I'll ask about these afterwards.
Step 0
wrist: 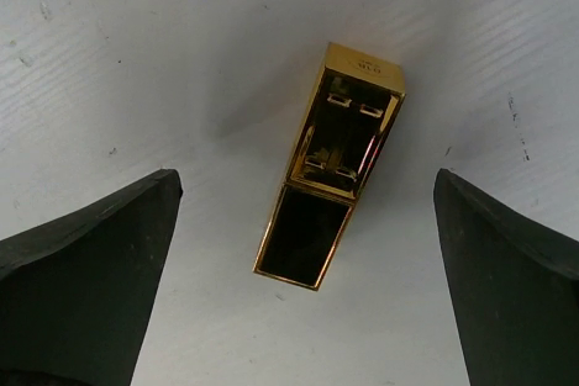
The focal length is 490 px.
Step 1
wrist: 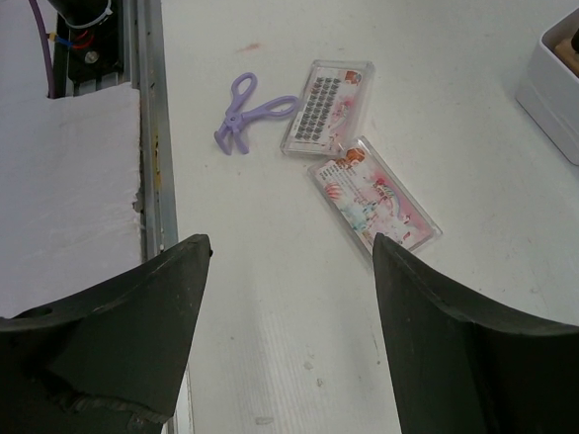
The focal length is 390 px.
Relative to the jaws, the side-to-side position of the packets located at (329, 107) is 2.7 cm right.
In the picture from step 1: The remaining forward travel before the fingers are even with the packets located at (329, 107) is 23.3 cm.
